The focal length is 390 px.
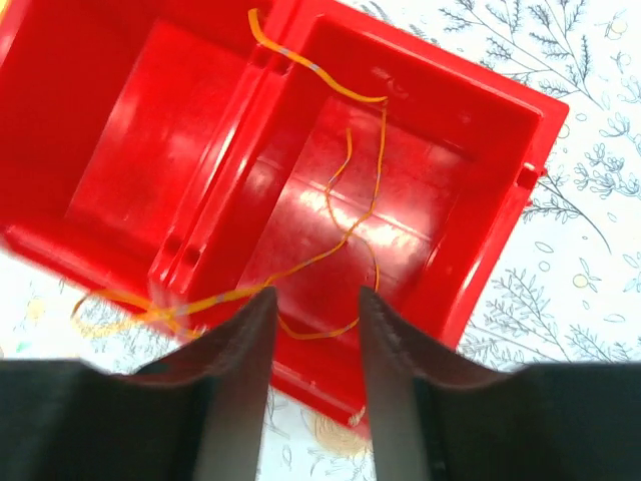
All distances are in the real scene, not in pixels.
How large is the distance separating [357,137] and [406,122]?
30mm

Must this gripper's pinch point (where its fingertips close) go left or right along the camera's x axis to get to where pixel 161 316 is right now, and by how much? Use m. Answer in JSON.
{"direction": "left", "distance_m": 0.077}

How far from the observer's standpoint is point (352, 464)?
24.0cm

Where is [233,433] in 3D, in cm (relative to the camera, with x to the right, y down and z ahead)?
(-1.7, 3.6, 7.5)

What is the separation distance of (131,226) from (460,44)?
232 mm

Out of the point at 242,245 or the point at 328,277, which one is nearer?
the point at 242,245

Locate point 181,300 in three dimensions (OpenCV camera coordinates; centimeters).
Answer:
(-6.1, 2.4, 17.1)

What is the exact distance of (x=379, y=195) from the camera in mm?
237

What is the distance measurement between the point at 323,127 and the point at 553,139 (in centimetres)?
12.6

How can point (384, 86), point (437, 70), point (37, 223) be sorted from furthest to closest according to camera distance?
point (37, 223)
point (384, 86)
point (437, 70)

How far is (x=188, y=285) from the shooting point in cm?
16.8

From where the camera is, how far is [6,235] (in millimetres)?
210

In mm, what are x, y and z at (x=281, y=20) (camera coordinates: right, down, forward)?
(-16, -95, 165)

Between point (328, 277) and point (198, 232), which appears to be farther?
point (328, 277)

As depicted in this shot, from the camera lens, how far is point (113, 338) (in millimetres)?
252

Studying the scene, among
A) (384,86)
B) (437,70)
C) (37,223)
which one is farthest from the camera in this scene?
(37,223)

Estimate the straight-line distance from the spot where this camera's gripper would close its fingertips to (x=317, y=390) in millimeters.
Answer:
73

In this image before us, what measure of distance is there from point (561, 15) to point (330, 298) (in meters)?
0.219

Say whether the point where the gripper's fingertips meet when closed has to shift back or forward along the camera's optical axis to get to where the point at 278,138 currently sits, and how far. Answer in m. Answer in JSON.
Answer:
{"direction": "forward", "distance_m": 0.038}

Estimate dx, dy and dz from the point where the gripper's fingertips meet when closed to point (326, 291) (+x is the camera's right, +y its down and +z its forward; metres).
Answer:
(0.005, 0.009, 0.090)

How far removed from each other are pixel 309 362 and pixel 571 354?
15.6 centimetres

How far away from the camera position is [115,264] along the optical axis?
218 mm

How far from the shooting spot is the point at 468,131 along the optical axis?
0.199 metres

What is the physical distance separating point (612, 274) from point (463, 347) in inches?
3.84

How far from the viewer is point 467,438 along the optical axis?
0.047 meters

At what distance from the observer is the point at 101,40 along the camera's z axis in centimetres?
21.9
